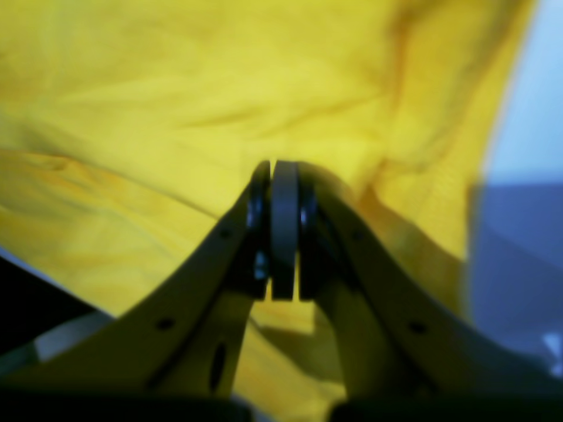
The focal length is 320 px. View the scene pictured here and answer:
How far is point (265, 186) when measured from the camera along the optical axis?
10.0cm

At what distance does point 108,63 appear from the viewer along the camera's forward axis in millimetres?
180

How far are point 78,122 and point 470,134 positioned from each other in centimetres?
21.3

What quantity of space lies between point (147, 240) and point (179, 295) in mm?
146

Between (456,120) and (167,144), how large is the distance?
5.19 inches

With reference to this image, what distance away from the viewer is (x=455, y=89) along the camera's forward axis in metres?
0.10

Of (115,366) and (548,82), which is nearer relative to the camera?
(115,366)

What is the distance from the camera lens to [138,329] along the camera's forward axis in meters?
0.06

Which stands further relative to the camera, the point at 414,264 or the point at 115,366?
the point at 414,264

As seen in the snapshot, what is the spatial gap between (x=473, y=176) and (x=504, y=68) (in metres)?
0.03

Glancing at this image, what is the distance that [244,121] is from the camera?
0.473 ft

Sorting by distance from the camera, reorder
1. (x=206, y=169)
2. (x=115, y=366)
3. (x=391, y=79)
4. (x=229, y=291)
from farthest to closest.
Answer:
(x=206, y=169)
(x=391, y=79)
(x=229, y=291)
(x=115, y=366)

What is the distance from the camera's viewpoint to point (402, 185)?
0.12 metres

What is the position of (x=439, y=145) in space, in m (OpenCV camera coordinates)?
(0.052, -0.022, 0.105)

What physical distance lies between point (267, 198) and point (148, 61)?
0.12 m

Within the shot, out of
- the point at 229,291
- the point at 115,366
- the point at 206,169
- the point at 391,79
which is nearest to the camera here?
the point at 115,366

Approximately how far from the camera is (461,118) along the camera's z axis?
0.10 m

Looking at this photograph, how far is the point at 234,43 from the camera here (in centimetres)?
13.6

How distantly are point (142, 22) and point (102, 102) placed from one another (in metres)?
0.06

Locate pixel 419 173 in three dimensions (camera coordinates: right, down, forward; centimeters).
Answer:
(4.8, -1.3, 11.2)

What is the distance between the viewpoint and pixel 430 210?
0.11 metres

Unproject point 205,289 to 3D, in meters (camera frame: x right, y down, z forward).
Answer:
(-0.016, 0.016, 0.067)

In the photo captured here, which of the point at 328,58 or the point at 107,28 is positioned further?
the point at 107,28
